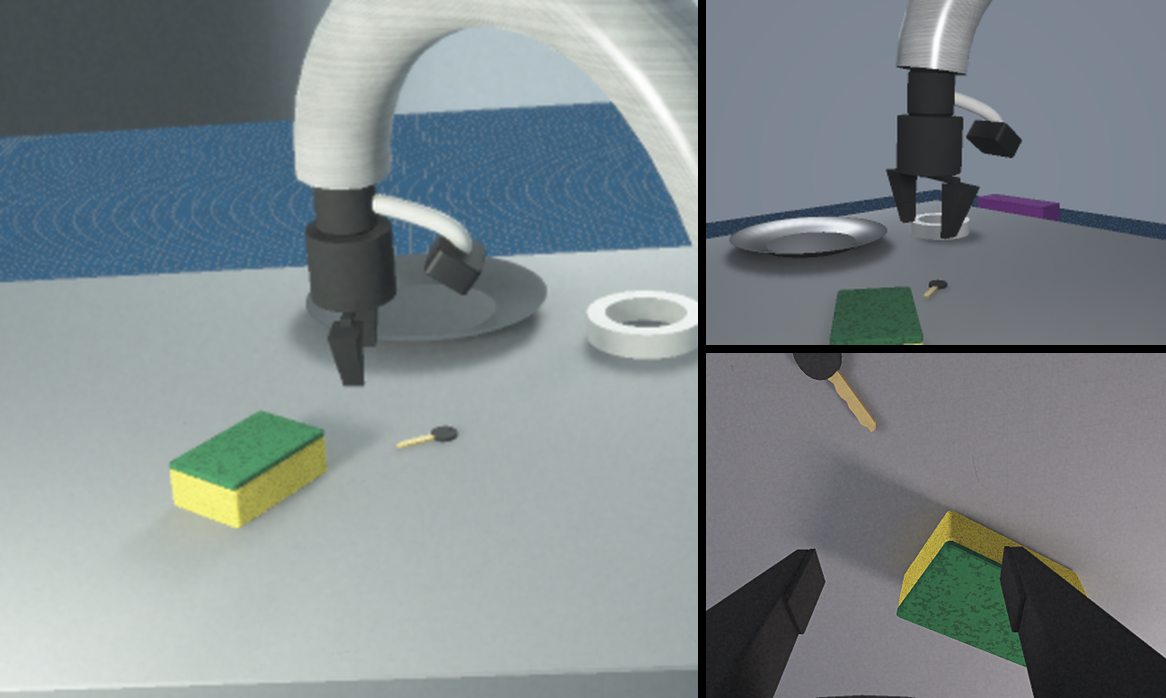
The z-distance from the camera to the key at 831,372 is fifteen centimetres.
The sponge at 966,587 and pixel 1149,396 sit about fourteen centimetres from each other.
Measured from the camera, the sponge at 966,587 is eighteen centimetres away.
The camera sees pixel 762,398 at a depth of sixteen centimetres.
